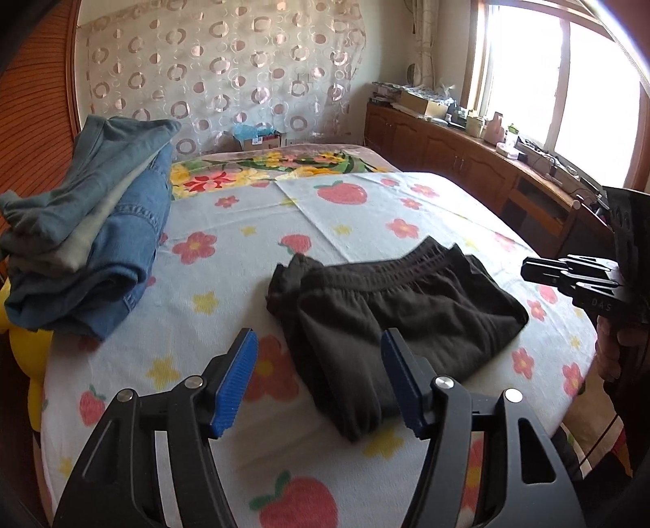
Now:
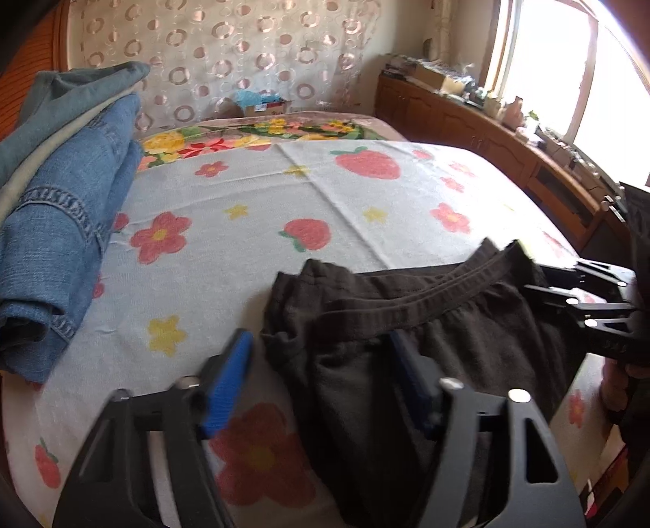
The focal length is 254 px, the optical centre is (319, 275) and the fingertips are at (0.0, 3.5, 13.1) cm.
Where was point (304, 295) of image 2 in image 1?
[292, 271]
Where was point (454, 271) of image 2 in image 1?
[396, 261]
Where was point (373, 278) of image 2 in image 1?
[336, 266]
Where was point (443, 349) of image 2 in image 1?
[383, 310]
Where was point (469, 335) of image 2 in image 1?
[404, 304]
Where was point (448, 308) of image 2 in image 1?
[389, 286]
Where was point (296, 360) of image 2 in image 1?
[286, 307]
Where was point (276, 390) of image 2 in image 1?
[274, 327]
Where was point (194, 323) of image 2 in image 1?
[225, 295]
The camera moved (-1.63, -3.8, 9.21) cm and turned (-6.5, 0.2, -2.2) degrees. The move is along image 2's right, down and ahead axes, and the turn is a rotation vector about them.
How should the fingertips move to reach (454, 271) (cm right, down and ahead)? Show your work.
Same point in image 1: (396, 261)
Lens distortion: too large to triangulate
Depth: about 16.5 cm
Right of the camera: about 9.8 cm
Down from the camera: about -0.3 cm
From the fingertips = (right, down, depth) - fingertips = (9.8, -0.3, 16.5) - (0.0, 3.5, 13.1) = (9.8, -3.8, 3.4) cm
Between the fingers? no
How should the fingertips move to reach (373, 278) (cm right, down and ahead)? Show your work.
Same point in image 1: (336, 266)
Lens distortion: small
Corrected for the turn = (336, 266) rotated by (6.5, -0.2, 2.2) degrees = (336, 238)
Shift in y = 238 - 278 = -40 px
Pixels from centre = 238 - 275 = -37 px
Depth = (focal length * move down - pixels from centre * move ahead) / shift = (254 * (-3.8) - (-37) * 9.21) / (-40) = (-965.2 - (-340.77)) / (-40) = -624.43 / (-40) = 15.6 cm
Right of the camera = (x - centre x) * depth / focal length = (373 - 319) * 15.6 / 254 = 3.3 cm
Down from the camera = (y - centre y) * depth / focal length = (278 - 275) * 15.6 / 254 = 0.2 cm
From the fingertips = (right, down, depth) - fingertips = (3.3, 0.2, 15.6) - (0.0, 3.5, 13.1) = (3.3, -3.3, 2.5) cm
Between the fingers? no
